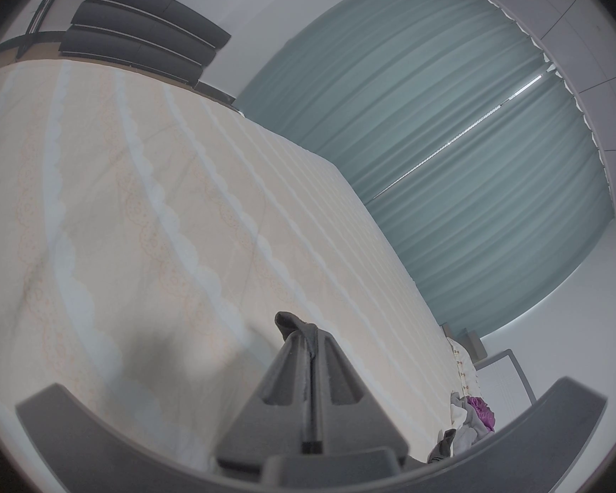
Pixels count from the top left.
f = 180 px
### Of pixel (337, 87) and pixel (258, 95), which is a longer way from the camera?
pixel (258, 95)

### Tell me the distance between the camera and pixel (324, 154). I need it in centimeters.
about 135.8cm

### How far is pixel (161, 158) from where the picture was taken (centimeters)?
about 13.2cm

### Distance of pixel (368, 108) from the lens (centimeters)?
about 113.0cm

### What is the depth value of pixel (384, 128) (centimeters)?
about 113.5cm

### What's the distance to pixel (247, 349) from the camera position (centimeters)?
about 11.2cm

### Can you measure pixel (258, 95) to pixel (324, 154) (centimeters)?
about 92.8cm

### Please compute the straight-line distance between pixel (384, 128) and pixel (368, 108). I need it in centimeters.
about 20.1cm

